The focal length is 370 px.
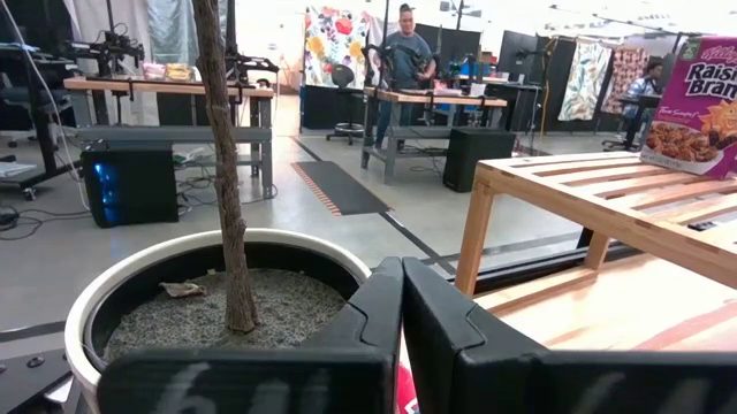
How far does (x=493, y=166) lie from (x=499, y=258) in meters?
2.22

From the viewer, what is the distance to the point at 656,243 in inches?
8.70

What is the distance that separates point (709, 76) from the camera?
31.2 centimetres

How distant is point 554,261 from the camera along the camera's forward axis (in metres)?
0.51

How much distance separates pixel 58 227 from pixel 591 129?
663.3 centimetres

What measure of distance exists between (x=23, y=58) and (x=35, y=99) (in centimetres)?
30.2

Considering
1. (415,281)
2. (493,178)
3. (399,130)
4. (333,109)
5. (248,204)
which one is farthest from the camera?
(333,109)

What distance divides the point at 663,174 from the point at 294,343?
0.36 m

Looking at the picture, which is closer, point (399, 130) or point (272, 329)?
point (272, 329)

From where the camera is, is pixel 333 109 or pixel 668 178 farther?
pixel 333 109

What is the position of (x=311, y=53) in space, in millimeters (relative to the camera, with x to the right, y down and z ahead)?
(-719, -1904, 4503)

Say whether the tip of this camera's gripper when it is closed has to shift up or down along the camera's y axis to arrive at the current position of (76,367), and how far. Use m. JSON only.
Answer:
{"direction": "down", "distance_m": 0.058}

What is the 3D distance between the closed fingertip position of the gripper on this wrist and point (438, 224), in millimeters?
2821

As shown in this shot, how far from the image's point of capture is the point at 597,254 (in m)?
0.50

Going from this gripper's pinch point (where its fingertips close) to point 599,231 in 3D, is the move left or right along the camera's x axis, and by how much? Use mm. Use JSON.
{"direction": "right", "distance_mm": 143}

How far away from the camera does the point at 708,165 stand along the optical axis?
33.3 cm

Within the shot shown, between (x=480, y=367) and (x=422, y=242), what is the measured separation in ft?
8.37

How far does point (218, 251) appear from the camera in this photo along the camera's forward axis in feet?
1.01

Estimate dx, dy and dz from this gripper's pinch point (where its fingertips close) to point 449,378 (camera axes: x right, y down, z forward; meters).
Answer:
(0.003, 0.010, -0.046)

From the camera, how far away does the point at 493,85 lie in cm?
377.9

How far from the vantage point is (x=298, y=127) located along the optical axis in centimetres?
526.9

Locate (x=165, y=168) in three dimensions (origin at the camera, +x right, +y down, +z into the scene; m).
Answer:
(-1.326, -0.271, 2.391)

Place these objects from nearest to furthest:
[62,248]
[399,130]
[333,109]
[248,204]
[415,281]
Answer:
[415,281]
[62,248]
[248,204]
[399,130]
[333,109]

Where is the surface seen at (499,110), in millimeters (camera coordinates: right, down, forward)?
(1358, -1055, 3938)

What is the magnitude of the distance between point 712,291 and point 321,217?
8.018 ft

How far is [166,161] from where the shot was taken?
2.38 metres

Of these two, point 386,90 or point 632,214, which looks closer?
point 632,214
